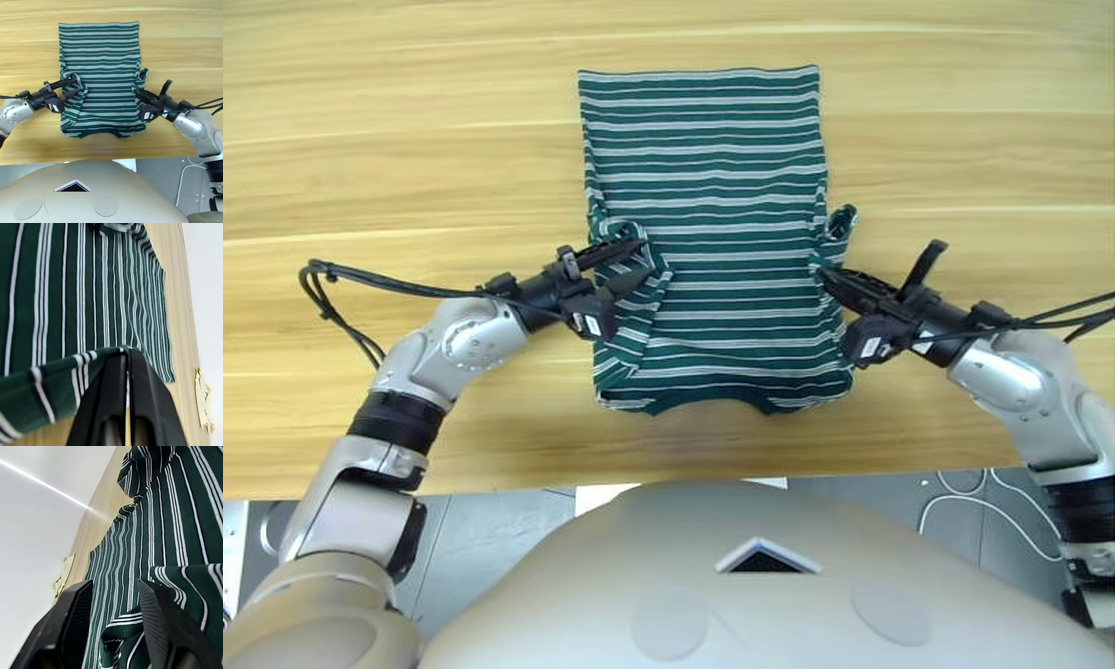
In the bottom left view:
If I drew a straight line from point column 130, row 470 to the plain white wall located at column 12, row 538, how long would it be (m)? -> 0.705 meters
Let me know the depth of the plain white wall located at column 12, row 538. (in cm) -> 70.2 centimeters
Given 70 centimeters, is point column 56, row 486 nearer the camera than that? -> No
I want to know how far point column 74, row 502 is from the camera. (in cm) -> 97.1 centimeters
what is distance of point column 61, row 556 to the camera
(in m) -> 0.795 meters
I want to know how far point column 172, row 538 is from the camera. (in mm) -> 149 millimeters
